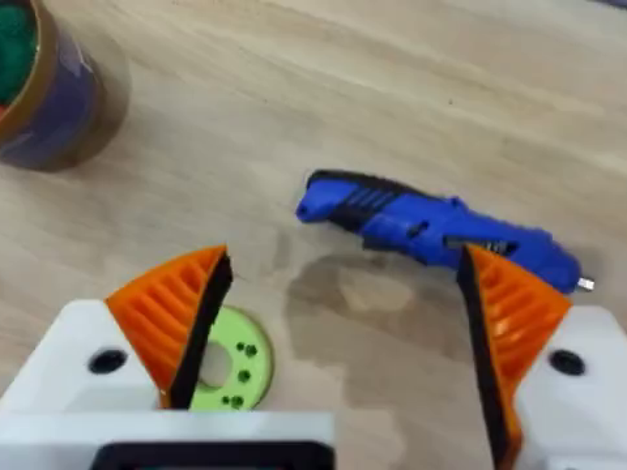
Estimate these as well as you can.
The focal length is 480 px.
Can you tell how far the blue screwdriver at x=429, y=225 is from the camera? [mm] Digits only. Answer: 311
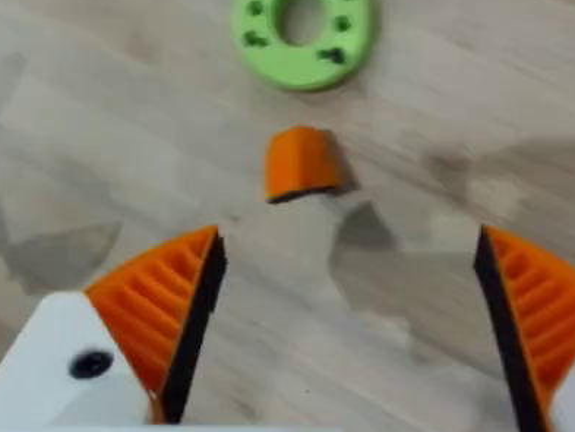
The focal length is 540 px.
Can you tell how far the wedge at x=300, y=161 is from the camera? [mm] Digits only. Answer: 299
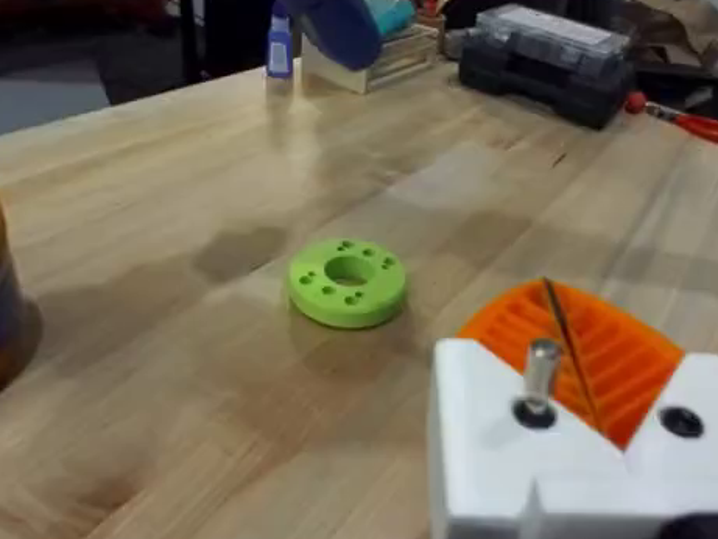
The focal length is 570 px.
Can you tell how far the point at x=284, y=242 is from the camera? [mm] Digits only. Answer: 484
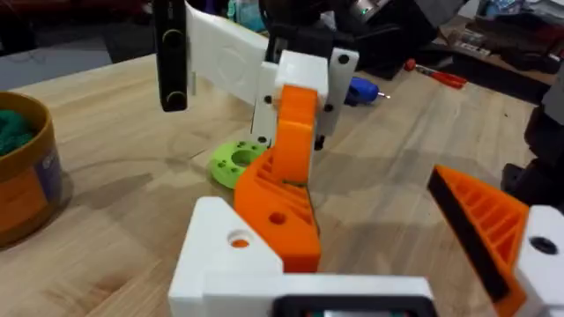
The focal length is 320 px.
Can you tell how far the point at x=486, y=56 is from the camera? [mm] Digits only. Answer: 1157
